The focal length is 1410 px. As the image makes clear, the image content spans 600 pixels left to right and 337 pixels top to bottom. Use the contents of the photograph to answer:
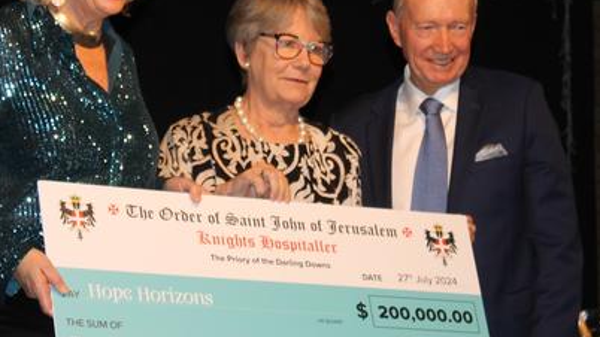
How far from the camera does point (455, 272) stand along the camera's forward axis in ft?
10.6

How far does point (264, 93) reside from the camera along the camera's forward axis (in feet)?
11.9

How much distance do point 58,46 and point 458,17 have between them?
139 centimetres

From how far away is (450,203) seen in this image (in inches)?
146

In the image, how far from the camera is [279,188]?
3168mm

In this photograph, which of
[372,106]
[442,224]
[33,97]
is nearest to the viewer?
[33,97]

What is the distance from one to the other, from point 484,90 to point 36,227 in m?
1.54

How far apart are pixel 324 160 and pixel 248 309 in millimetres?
757

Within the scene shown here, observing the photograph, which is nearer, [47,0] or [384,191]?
[47,0]

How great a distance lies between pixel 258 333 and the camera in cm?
294

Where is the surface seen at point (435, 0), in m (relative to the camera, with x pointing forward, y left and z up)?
(3.84, -0.37, 0.46)

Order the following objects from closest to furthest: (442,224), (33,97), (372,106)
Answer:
(33,97)
(442,224)
(372,106)

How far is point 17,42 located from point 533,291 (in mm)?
1617

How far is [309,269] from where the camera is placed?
3.05 m

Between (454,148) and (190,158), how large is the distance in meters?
0.74

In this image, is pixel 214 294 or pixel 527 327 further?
pixel 527 327

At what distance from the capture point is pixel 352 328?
120 inches

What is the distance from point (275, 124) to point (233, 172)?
21 centimetres

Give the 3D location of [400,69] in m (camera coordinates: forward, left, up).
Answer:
(6.51, -0.46, 0.46)

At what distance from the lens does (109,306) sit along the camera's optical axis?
109 inches

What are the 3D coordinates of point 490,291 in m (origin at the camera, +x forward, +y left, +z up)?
(3.67, -0.49, -0.32)

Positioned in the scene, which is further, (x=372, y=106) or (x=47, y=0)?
(x=372, y=106)

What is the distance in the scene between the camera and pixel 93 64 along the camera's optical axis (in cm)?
288
